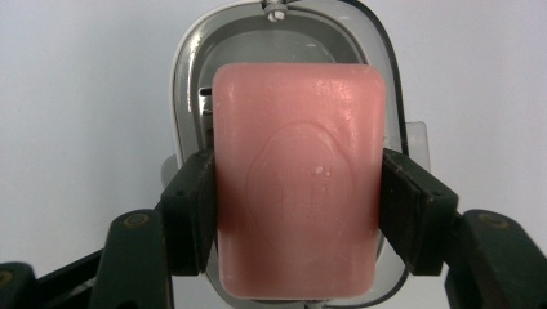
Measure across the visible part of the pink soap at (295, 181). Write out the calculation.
True span: about 4.6 cm
Edges: (217, 181), (379, 181)
Apparent span = 379 - 217 = 162 px
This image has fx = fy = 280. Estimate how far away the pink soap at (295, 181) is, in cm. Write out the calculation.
Distance from the camera = focal length * true span / apparent span = 280 * 4.6 / 162 = 8.0 cm
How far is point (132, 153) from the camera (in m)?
0.152
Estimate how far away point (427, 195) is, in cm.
6.5
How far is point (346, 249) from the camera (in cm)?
7.9
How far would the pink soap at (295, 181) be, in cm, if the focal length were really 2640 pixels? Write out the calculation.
Distance from the camera = focal length * true span / apparent span = 2640 * 4.6 / 162 = 75.0 cm
